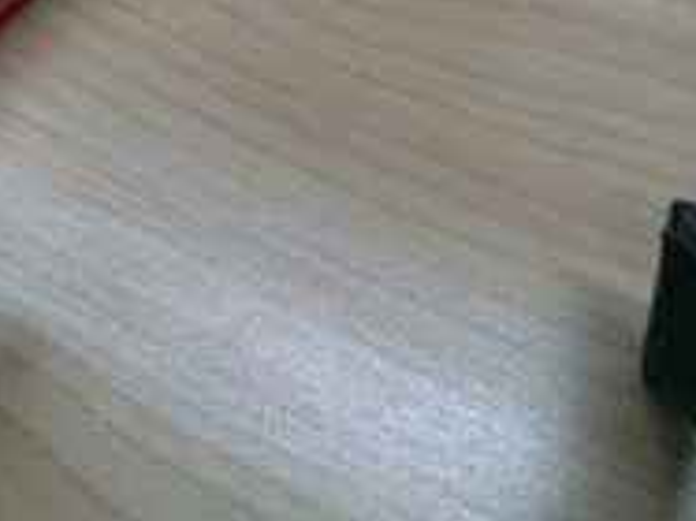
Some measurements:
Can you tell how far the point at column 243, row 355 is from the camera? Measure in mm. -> 103 mm
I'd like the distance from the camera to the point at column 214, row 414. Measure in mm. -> 99 mm
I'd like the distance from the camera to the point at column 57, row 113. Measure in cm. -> 11.4 cm
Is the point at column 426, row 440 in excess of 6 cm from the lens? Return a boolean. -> true
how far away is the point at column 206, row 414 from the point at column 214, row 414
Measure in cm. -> 0.1 cm
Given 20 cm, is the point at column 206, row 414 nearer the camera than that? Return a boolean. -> true
